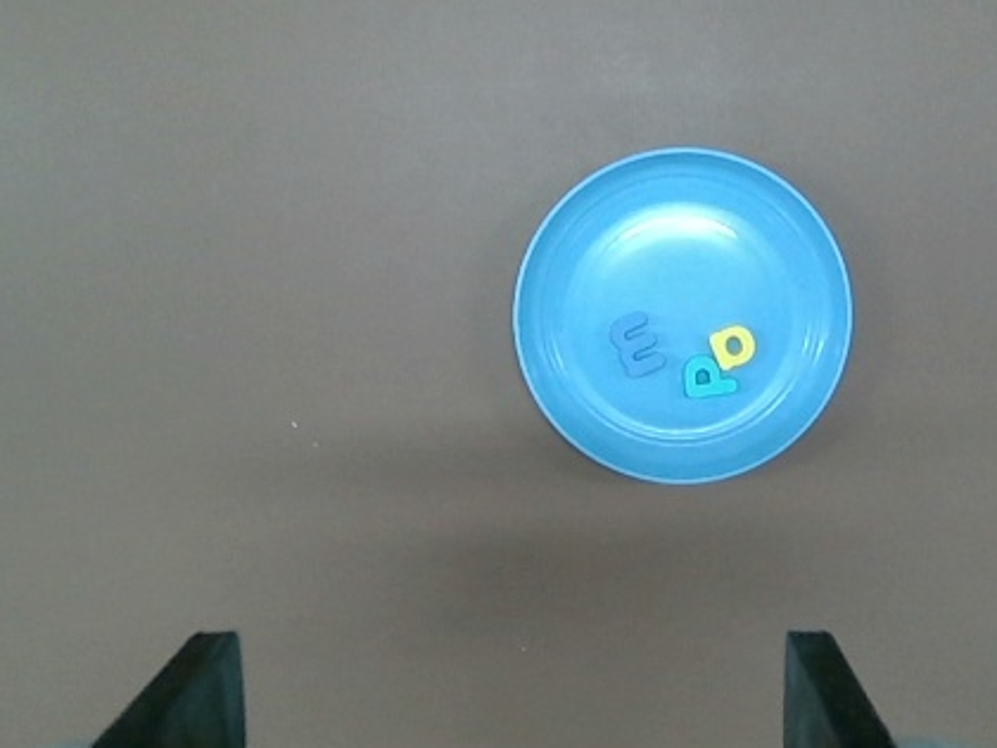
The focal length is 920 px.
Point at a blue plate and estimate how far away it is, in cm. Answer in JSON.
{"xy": [680, 293], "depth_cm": 55.4}
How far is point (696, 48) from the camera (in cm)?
55.1
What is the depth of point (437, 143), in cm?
55.9
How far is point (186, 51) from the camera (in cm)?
56.0
